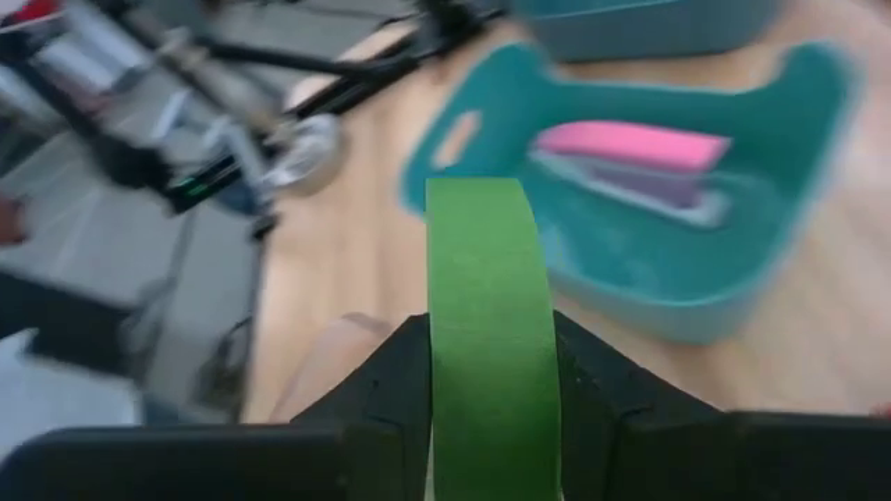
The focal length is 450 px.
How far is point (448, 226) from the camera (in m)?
0.106
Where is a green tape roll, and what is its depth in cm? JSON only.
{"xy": [496, 380], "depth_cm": 8.6}
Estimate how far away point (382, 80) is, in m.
0.700
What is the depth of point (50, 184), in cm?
517.4
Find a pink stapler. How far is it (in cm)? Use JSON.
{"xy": [642, 164], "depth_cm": 32.8}
